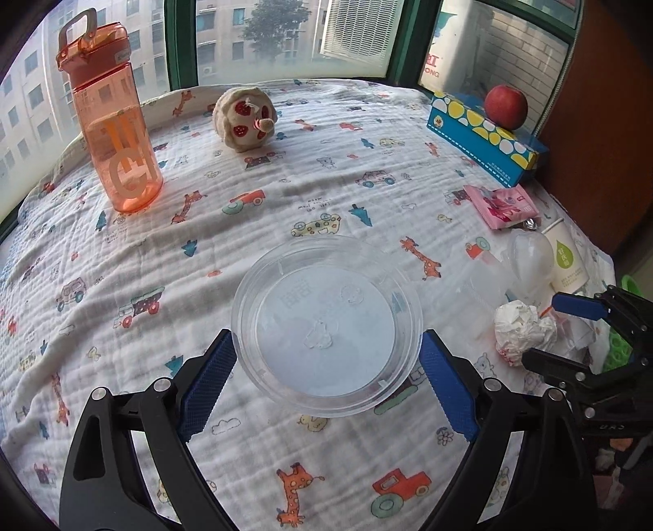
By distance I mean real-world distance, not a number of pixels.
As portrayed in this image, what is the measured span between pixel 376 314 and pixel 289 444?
0.10m

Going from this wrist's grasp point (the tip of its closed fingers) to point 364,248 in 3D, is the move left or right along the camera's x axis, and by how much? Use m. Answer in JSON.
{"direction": "right", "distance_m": 0.020}

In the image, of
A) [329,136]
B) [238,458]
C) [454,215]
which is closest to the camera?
[238,458]

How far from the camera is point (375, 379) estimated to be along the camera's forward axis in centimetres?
11.6

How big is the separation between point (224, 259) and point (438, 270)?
0.627ft

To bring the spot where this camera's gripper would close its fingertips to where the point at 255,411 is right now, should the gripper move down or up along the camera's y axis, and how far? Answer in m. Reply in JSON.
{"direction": "down", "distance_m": 0.060}

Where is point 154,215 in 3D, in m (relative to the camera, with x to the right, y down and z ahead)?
(-0.185, -0.052, 0.218)

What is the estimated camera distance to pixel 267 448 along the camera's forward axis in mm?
123

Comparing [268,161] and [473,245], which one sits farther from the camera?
[268,161]

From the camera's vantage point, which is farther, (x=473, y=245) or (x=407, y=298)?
(x=473, y=245)

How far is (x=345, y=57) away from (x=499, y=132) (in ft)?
1.48

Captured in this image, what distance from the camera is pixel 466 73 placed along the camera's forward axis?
68.3 cm

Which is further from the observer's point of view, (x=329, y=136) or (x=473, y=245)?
(x=329, y=136)

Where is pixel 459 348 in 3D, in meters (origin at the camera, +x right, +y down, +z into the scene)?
(0.106, 0.068, 0.176)

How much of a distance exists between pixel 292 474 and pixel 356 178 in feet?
0.96

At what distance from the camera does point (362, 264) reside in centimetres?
14.0

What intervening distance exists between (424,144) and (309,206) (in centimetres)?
26.7

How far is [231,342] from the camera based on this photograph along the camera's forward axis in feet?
0.36

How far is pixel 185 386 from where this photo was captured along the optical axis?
0.226 ft

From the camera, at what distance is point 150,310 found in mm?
162

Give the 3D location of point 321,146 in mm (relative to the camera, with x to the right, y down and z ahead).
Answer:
(-9, -161, 321)

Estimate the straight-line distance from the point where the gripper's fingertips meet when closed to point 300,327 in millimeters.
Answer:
15

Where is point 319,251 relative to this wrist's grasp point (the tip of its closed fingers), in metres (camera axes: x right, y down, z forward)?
(-0.005, -0.042, 0.011)

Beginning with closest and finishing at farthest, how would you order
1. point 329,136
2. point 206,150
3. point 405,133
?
point 206,150, point 329,136, point 405,133

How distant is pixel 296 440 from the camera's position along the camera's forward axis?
12.8cm

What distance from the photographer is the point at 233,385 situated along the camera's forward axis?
14.3 centimetres

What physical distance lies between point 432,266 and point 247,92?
0.944ft
